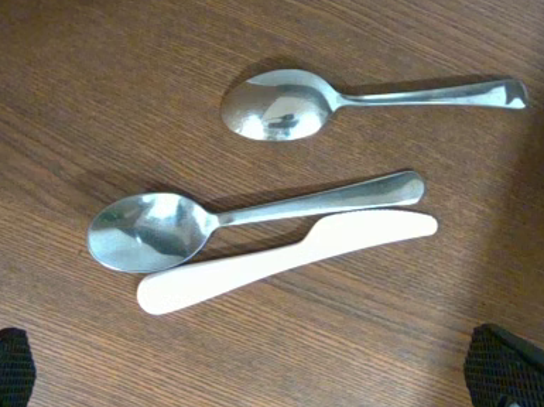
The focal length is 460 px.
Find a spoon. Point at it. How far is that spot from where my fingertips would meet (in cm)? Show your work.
Where the fingertips would meet: at (248, 351), depth: about 9.5 cm
Spoon: at (281, 105), depth: about 26.5 cm
Ahead = object depth - fingertip depth = 26.5 - 9.5 = 17.0 cm
Right of the fingertips: about 1.7 cm
Down from the fingertips: about -8.2 cm
Straight-line distance = sqrt(ahead^2 + right^2 + down^2) = sqrt(17.0^2 + 1.7^2 + (-8.2)^2) = 19.0 cm
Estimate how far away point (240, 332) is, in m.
0.251
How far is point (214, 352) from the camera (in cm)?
24.8
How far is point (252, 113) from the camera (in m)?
0.265
